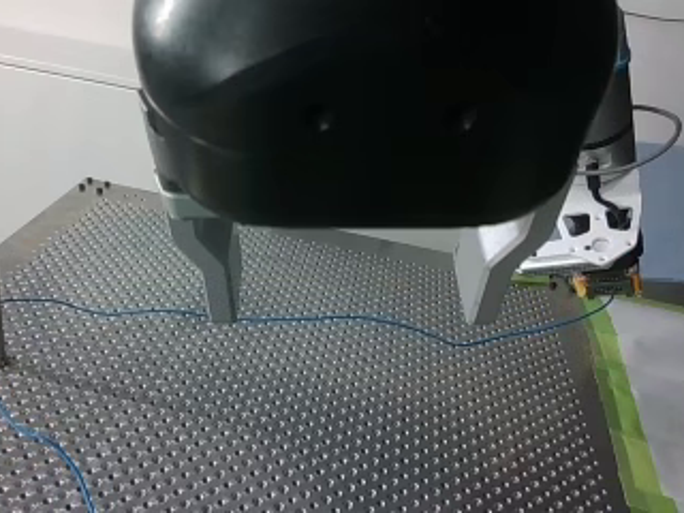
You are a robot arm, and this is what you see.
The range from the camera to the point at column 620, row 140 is 56.2 cm.
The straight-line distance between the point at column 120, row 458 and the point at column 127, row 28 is 132.6 cm.
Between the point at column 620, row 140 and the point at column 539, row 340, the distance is 38.7 cm.
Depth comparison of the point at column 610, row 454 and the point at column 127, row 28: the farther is the point at column 127, row 28.
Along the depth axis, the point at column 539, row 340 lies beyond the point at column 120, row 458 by 30.4 cm.
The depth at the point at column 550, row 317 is 94.8 cm.
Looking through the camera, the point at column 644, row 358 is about 90.1 cm away.
